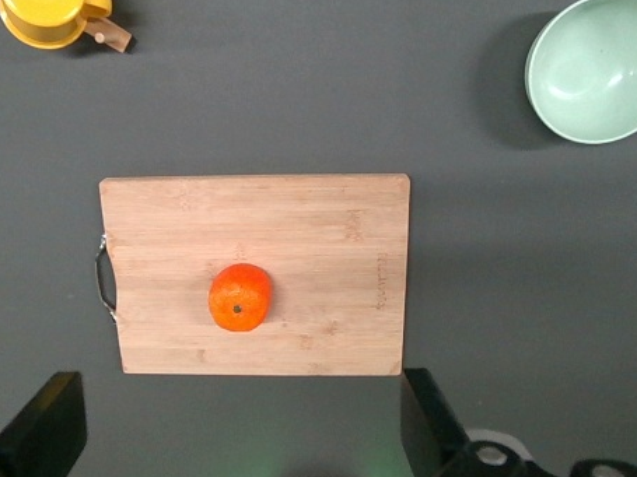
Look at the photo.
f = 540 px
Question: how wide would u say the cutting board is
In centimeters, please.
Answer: ~32.4 centimeters

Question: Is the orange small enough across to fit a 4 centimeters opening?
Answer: no

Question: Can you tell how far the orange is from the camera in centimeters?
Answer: ~55.7 centimeters

